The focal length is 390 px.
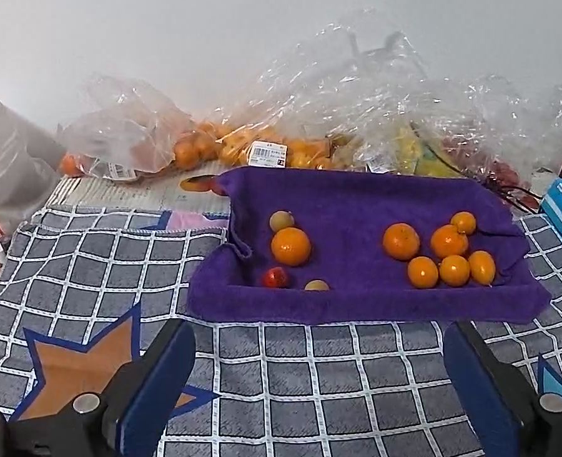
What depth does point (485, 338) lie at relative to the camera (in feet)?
1.099

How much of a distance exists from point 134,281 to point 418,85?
1.480 ft

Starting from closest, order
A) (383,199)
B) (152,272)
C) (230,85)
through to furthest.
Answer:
(152,272)
(383,199)
(230,85)

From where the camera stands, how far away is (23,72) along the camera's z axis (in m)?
0.518

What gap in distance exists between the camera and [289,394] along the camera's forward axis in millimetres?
293

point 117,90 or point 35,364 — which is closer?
point 35,364

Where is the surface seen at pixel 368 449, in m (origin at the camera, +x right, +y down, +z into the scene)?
(0.063, 0.169, 0.252)

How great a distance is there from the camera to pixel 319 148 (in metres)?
0.541

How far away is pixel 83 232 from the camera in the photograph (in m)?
0.413

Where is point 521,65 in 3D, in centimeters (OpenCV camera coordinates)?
(42.1, -29.1, 53.9)

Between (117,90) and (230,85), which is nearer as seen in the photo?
(117,90)

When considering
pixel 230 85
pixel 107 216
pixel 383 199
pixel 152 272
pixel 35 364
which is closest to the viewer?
pixel 35 364

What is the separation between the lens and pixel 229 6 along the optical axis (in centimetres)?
49.1

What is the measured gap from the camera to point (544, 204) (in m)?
0.481

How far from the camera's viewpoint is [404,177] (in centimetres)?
49.4

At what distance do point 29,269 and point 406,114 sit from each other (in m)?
0.535

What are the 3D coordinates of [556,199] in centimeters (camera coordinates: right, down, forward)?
(40.1, -4.2, 45.5)

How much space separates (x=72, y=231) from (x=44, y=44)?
1.132 ft

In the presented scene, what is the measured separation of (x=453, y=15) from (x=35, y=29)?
681 millimetres

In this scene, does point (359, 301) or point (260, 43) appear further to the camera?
point (260, 43)

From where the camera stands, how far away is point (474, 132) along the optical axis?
0.474 meters

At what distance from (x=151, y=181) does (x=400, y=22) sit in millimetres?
439

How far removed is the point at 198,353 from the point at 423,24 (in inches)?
21.61
